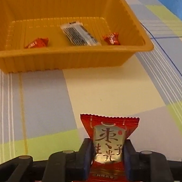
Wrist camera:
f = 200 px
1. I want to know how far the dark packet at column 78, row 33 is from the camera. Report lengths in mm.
It's about 363 millimetres away.
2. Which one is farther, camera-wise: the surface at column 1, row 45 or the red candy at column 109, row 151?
The surface at column 1, row 45 is deeper.
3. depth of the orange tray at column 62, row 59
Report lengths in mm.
Roughly 302 millimetres from the viewpoint.
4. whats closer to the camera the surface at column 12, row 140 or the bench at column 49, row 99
the surface at column 12, row 140
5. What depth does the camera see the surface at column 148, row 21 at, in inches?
Its depth is about 19.0 inches.
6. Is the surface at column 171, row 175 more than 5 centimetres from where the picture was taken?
yes
